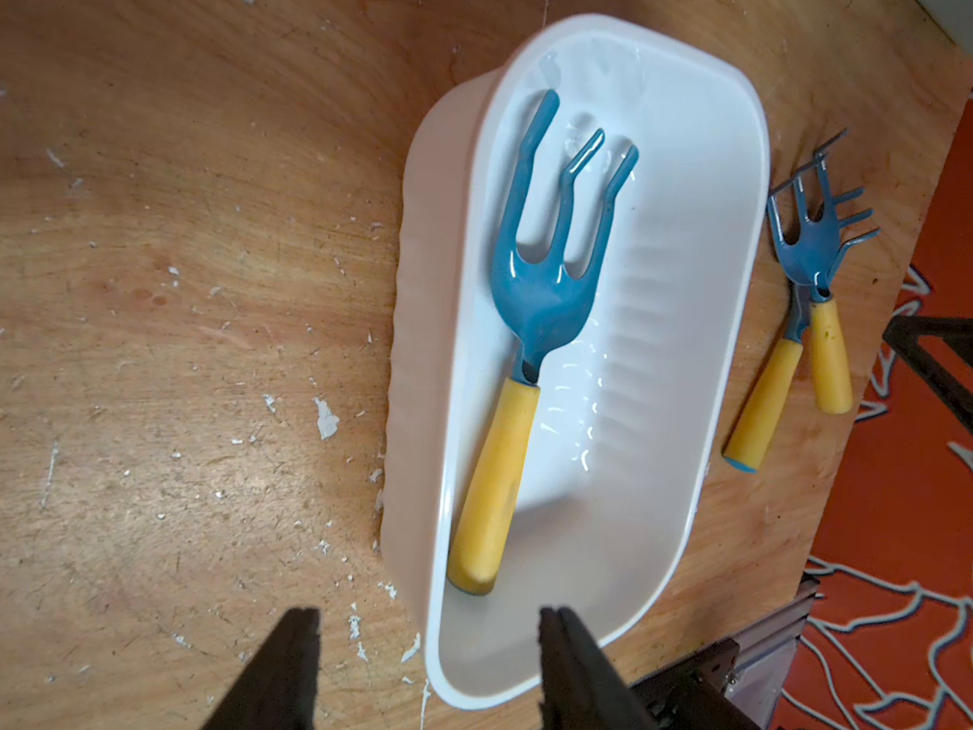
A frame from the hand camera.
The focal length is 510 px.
1. What's the approach distance from the fingertips to the shallow white plastic tub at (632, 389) (m)? Roughly is fine.
About 0.18 metres.
2. Quick one: lateral offset from the jaws to the shallow white plastic tub (m)? Roughly is fine.
Right: 0.12 metres.
